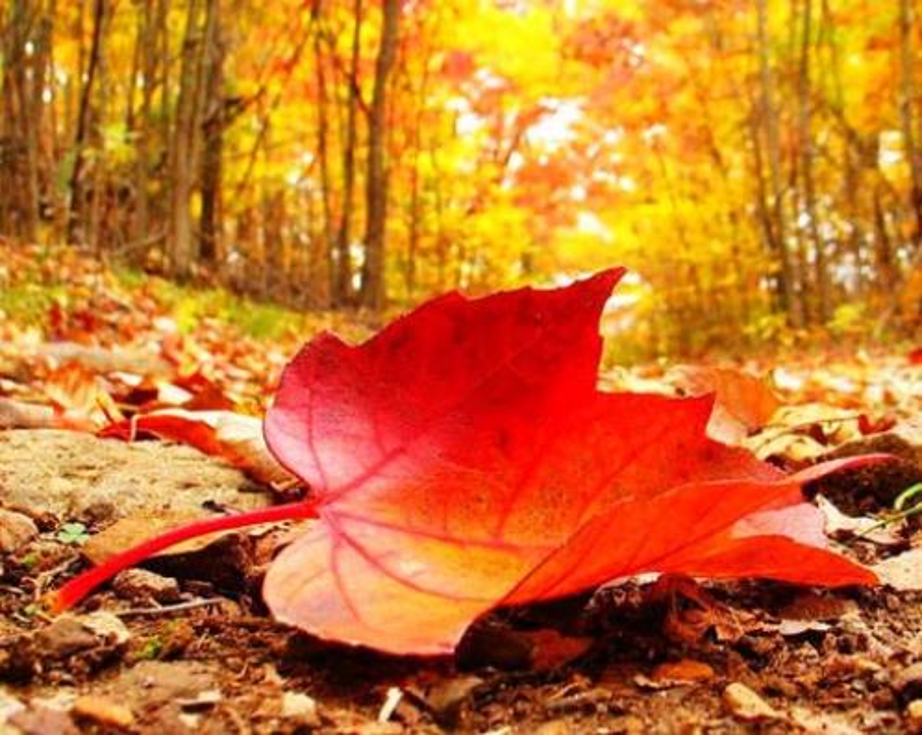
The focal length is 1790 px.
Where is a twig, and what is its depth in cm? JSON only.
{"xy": [169, 608], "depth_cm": 27.2}
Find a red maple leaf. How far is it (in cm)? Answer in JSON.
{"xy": [498, 476], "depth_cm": 25.8}
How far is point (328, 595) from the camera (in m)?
0.24
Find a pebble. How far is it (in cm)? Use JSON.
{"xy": [145, 585], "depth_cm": 28.0}
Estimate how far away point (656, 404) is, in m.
0.26
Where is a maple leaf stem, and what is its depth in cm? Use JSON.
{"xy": [169, 541], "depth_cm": 24.6}
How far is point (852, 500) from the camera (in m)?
0.37
